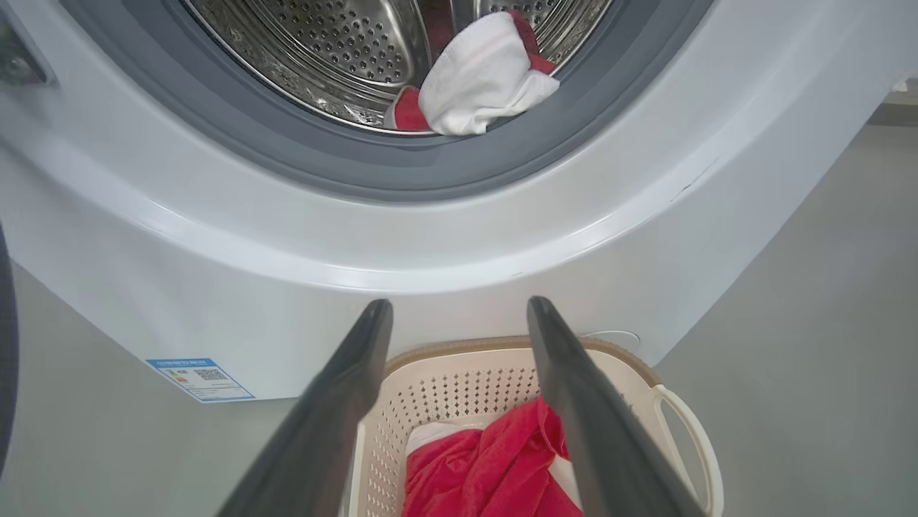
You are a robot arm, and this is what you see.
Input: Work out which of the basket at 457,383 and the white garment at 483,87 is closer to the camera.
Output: white garment
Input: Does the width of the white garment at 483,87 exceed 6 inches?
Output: no
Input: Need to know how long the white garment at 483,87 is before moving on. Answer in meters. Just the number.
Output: 0.092
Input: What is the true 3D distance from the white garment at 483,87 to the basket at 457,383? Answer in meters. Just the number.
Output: 0.309
